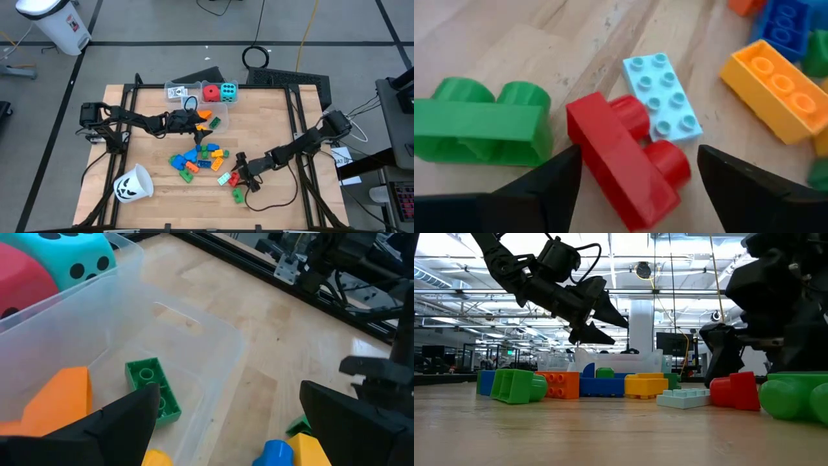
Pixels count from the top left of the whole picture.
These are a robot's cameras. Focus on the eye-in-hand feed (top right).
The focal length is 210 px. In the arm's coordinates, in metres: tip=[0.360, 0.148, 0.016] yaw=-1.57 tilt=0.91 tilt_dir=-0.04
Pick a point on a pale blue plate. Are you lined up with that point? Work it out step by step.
Pale blue plate: at (663, 97)
Going straight down, the gripper lands at: (643, 153)
Error right in the image ≈ 0.015 m
Error up in the image ≈ 0.040 m
Image right, in the arm's axes = (cos(yaw), sin(yaw)) = (cos(-1.57), sin(-1.57)) = (0.001, -1.000)
Image up, in the arm's axes = (-sin(yaw), cos(yaw)) = (1.000, 0.001)
Move = error right × image right + error up × image up = 0.015 × (0.001, -1.000) + 0.040 × (1.000, 0.001) = (0.040, -0.015) m
Goal = tip + move = (0.360, 0.148) + (0.040, -0.015) = (0.400, 0.133) m
Length of the move = √(0.040² + (-0.015)²) = 0.043 m
Lined up (within 0.02 m)? 0.043 ≥ 0.02, so no
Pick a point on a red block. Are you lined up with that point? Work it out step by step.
Red block: at (624, 162)
Going straight down, the gripper lands at: (643, 153)
Error right in the image ≈ -0.011 m
Error up in the image ≈ -0.010 m
Image right, in the arm's axes = (cos(yaw), sin(yaw)) = (cos(-1.57), sin(-1.57)) = (0.001, -1.000)
Image up, in the arm's axes = (-sin(yaw), cos(yaw)) = (1.000, 0.001)
Move = error right × image right + error up × image up = -0.011 × (0.001, -1.000) + (-0.010) × (1.000, 0.001) = (-0.010, 0.011) m
Goal = tip + move = (0.360, 0.148) + (-0.010, 0.011) = (0.350, 0.159) m
Length of the move = √((-0.010)² + 0.011²) = 0.015 m
Lined up (within 0.02 m)? 0.015 < 0.02, so yes
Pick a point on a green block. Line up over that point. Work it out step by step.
Green block: at (482, 126)
Going straight down, the gripper lands at: (643, 153)
Error right in the image ≈ -0.074 m
Error up in the image ≈ 0.002 m
Image right, in the arm's axes = (cos(yaw), sin(yaw)) = (cos(-1.57), sin(-1.57)) = (0.001, -1.000)
Image up, in the arm's axes = (-sin(yaw), cos(yaw)) = (1.000, 0.001)
Move = error right × image right + error up × image up = -0.074 × (0.001, -1.000) + 0.002 × (1.000, 0.001) = (0.002, 0.074) m
Goal = tip + move = (0.360, 0.148) + (0.002, 0.074) = (0.362, 0.222) m
Length of the move = √(0.002² + 0.074²) = 0.074 m
Lined up to begin with (within 0.02 m)? 0.074 ≥ 0.02, so no
